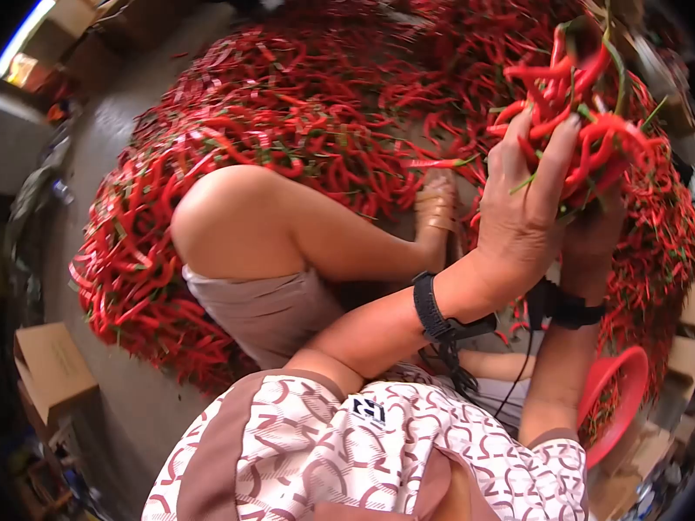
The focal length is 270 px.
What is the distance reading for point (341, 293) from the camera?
1.409ft

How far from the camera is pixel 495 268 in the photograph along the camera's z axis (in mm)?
194

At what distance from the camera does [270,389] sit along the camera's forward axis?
6.65 inches

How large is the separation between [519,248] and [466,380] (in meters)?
0.35

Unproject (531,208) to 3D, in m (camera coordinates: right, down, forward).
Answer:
(0.133, -0.039, 0.157)

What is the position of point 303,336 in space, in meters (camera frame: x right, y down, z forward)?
(-0.054, 0.094, 0.319)

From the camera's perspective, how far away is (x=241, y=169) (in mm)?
245

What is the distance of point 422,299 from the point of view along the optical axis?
9.20 inches

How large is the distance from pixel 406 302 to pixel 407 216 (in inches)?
13.27

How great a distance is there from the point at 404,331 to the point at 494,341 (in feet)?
1.51

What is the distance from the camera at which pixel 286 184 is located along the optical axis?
0.27m

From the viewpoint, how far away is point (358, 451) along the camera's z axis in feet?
0.48

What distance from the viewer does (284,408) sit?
15.4 centimetres

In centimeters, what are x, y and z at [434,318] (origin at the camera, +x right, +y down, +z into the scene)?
(7.6, 5.1, 22.3)

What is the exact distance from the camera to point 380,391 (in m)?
0.23

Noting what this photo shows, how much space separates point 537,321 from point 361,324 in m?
0.23

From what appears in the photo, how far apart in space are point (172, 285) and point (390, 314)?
311mm
